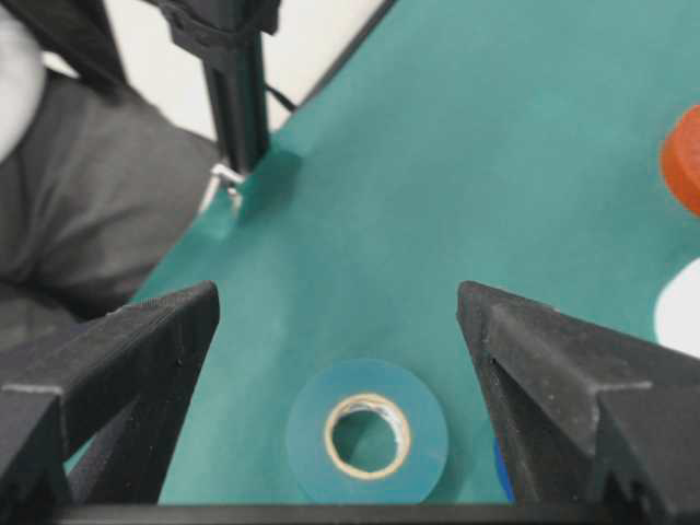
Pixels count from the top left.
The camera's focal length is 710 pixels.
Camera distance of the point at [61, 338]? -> 0.108 meters
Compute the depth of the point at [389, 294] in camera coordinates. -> 0.351 meters
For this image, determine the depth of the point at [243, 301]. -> 0.345 meters
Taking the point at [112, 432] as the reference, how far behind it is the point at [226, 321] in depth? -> 0.217 meters
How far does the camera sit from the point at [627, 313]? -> 0.354 meters
